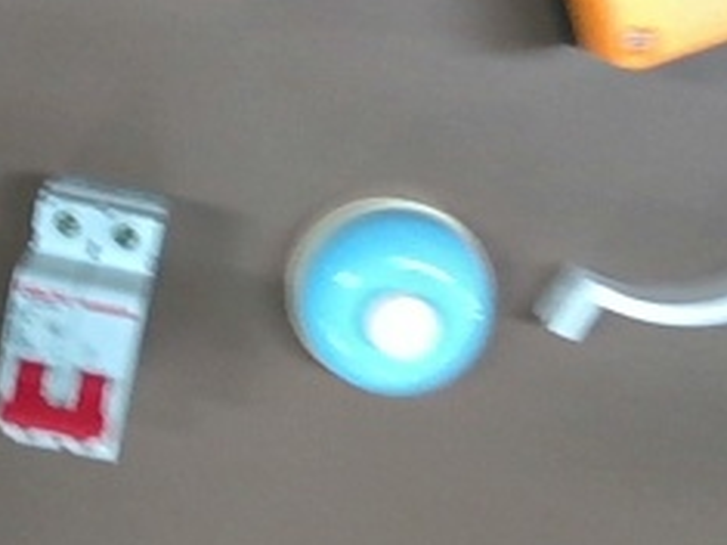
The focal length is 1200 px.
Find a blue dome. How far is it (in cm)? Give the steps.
Position in the image: (385, 280)
Endpoints: (289, 297), (493, 297)
Apparent size = 493 − 289 = 204 px
Actual size ≈ 6.3 cm
Depth = focal length × actual size ÷ apparent size = 1200 × 6.3 ÷ 204 = 37.1 cm
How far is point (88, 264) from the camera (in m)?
0.345
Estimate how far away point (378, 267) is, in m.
0.359
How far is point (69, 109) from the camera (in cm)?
38.3
